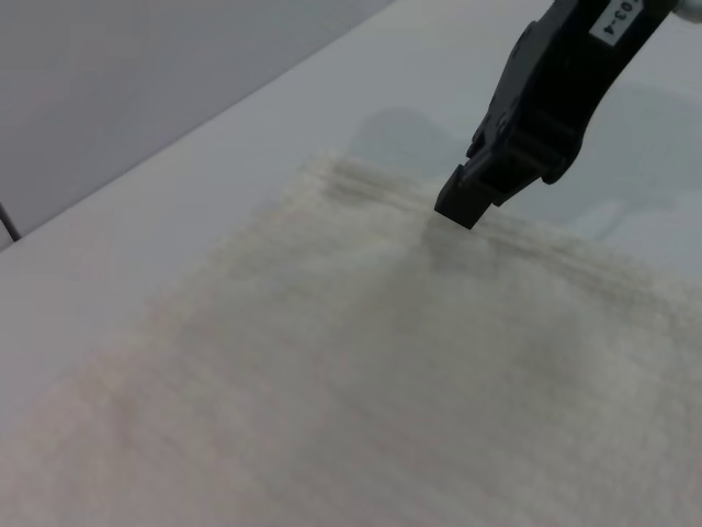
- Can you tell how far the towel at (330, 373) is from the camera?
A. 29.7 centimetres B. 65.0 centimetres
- A
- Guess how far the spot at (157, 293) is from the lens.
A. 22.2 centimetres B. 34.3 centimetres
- B
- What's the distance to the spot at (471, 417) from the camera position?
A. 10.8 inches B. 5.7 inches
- A
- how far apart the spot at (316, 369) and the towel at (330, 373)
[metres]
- 0.007 metres
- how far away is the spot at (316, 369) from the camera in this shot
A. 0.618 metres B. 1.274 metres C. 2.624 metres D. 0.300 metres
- D
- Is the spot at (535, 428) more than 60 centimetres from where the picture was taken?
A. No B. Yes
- A
